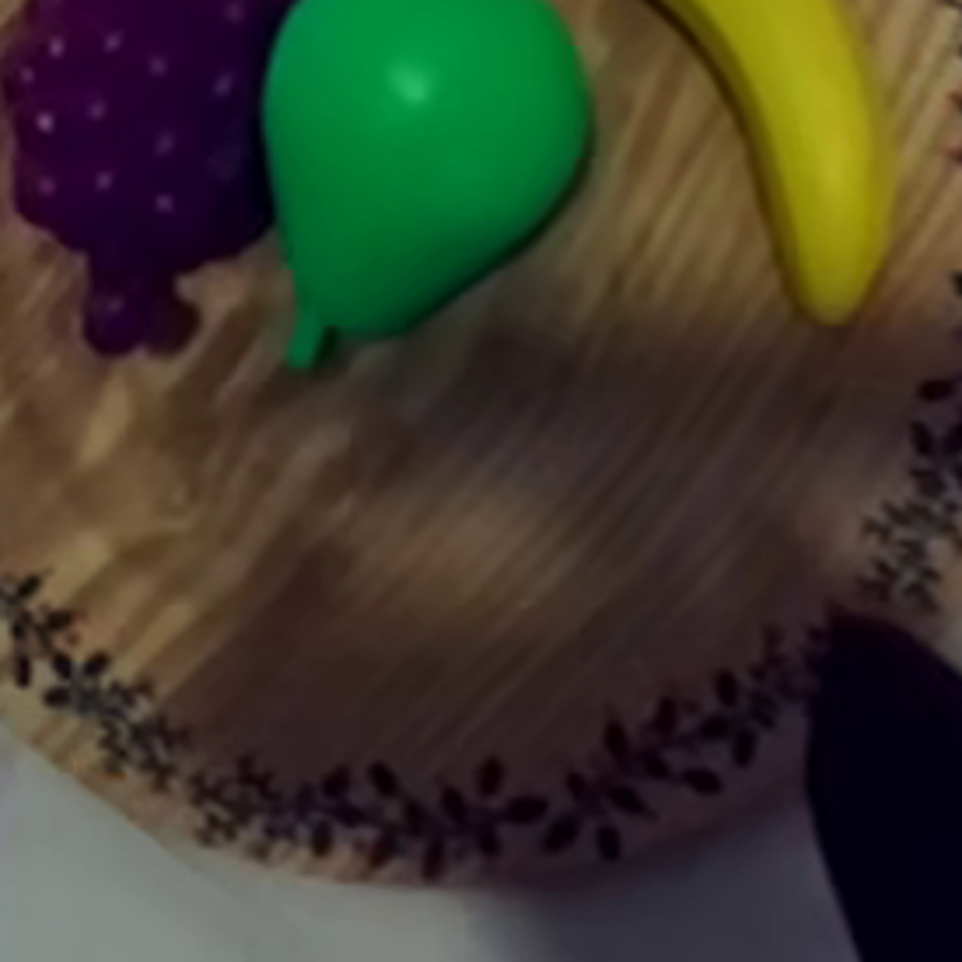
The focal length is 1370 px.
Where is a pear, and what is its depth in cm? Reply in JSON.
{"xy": [414, 134], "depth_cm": 25.0}
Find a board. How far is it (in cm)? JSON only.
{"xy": [631, 554], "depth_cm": 27.2}
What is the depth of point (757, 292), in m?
0.279
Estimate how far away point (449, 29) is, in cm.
24.9
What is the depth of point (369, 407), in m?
0.294
